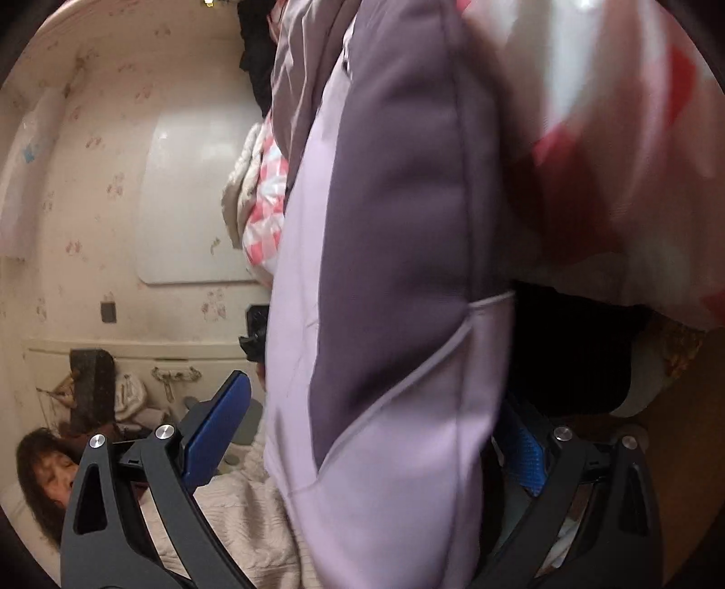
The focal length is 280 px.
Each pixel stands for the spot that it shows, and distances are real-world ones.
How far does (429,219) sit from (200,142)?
145.9 cm

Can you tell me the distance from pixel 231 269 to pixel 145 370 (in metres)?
0.746

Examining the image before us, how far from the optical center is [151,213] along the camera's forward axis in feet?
3.424

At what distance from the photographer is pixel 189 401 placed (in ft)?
3.983

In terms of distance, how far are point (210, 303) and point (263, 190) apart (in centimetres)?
66.7

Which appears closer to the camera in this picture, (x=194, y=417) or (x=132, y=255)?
(x=194, y=417)

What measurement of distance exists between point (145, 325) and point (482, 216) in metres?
1.514

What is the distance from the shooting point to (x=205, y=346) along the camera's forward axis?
47.51 inches

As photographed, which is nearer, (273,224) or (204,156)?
(273,224)

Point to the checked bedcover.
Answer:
(635, 150)

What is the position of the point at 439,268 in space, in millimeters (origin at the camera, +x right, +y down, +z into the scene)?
(21, -7, 71)

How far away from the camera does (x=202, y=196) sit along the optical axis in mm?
1114

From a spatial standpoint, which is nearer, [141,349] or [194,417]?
[194,417]

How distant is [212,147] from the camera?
1088 millimetres

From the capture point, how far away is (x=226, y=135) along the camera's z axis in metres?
1.098

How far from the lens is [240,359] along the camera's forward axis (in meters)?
1.261

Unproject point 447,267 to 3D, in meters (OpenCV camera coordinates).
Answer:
(0.023, -0.007, 0.071)

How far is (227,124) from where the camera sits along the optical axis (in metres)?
1.090
